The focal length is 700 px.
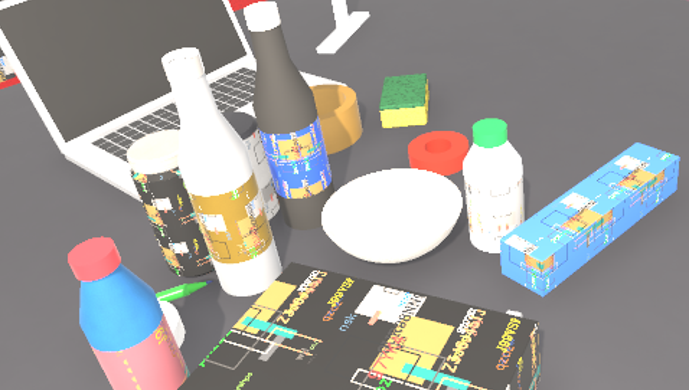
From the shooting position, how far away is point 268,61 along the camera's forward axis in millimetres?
652

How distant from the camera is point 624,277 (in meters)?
0.597

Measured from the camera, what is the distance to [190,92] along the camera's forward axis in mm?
571

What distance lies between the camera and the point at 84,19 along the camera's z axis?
0.981 metres

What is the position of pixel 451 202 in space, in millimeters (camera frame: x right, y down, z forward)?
(106, 7, 686)

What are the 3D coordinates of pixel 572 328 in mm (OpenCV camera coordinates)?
(185, 108, 560)

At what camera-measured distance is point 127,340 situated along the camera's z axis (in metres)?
0.488

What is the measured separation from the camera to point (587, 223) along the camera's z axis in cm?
60.2

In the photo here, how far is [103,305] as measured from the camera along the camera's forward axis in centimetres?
47.8

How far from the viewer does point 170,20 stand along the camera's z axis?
3.459ft

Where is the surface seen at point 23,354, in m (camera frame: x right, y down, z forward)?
(-0.288, 0.144, 0.659)

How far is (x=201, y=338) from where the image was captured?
63.3 cm
